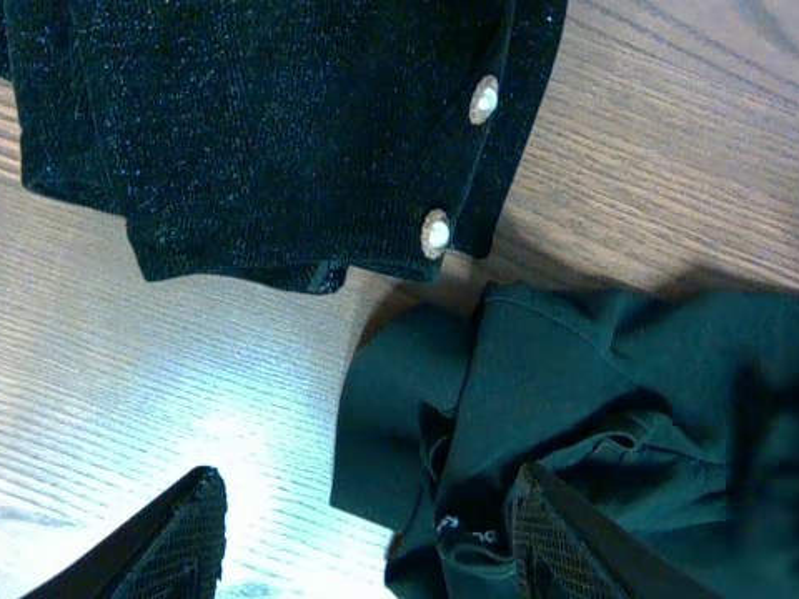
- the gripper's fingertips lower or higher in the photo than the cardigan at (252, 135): Lower.
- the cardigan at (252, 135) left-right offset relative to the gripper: 53 millimetres left.
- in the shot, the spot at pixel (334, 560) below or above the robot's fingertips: Below.
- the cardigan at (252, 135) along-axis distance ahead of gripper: 211 millimetres.
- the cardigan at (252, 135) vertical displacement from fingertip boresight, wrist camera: 27 millimetres up.
